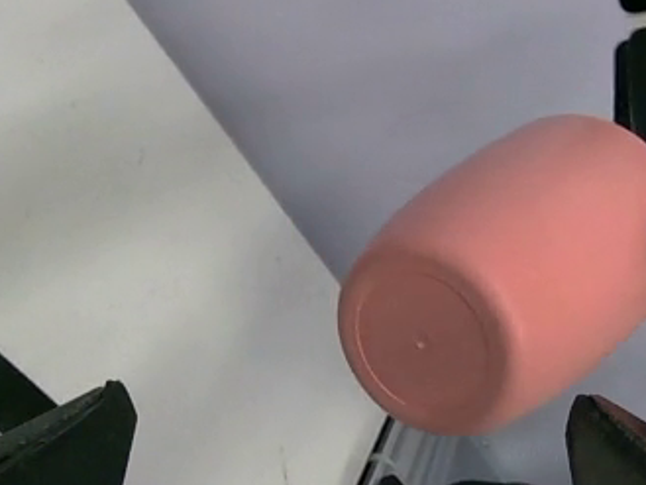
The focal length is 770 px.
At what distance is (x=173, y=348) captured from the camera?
58.7cm

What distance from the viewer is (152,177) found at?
65.4 centimetres

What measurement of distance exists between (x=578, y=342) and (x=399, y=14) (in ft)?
1.875

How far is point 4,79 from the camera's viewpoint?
583mm

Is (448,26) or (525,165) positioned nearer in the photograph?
(525,165)

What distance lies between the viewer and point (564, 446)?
868 millimetres

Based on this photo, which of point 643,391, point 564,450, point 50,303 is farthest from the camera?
point 564,450

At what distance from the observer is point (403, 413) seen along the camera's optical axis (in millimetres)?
192

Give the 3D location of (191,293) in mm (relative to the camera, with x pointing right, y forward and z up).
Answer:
(-105, 628, -42)

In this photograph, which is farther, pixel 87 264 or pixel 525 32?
pixel 525 32

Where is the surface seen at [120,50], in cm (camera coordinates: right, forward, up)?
(-17.4, 69.8, 16.5)

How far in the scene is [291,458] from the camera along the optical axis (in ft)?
2.063

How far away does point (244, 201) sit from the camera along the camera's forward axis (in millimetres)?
735

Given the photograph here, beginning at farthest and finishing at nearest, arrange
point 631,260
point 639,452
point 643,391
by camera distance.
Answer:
point 643,391 > point 631,260 > point 639,452

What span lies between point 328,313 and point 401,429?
140mm

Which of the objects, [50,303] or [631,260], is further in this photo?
[50,303]

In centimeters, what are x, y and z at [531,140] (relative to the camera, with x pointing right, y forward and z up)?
(6.3, 23.0, 3.0)

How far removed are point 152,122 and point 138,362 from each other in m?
0.229

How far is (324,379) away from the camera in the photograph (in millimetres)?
706

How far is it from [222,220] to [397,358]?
1.714 feet

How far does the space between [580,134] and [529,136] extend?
0.015 m

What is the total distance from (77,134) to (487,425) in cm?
50.5

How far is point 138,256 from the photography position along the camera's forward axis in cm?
60.2
